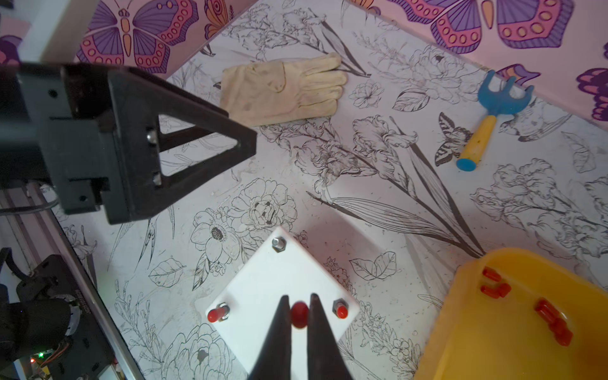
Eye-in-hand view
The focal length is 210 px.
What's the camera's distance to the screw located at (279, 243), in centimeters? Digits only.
21.8
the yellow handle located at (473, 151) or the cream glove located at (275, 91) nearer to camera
yellow handle
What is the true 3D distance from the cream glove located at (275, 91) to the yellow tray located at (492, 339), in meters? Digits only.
0.471
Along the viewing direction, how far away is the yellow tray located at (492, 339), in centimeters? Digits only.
26.3
